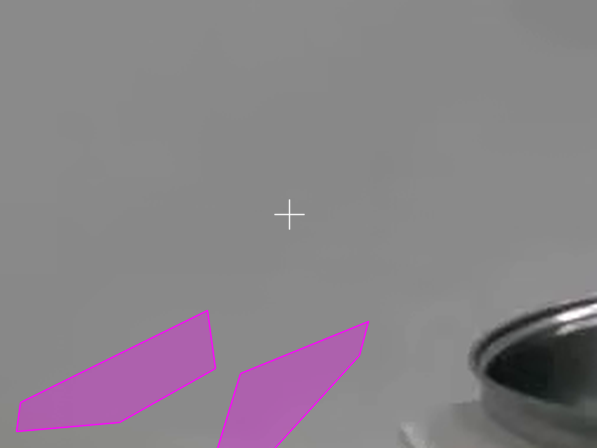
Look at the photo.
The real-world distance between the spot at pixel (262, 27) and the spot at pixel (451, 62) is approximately 0.16m.
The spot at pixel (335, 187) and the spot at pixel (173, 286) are 0.16m apart.
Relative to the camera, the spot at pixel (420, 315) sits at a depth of 0.70m.
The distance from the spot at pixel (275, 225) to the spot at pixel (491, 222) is 0.18m.
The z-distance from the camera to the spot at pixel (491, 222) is 0.71m.
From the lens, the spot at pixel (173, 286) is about 0.67m away.
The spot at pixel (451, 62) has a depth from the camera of 0.70m.
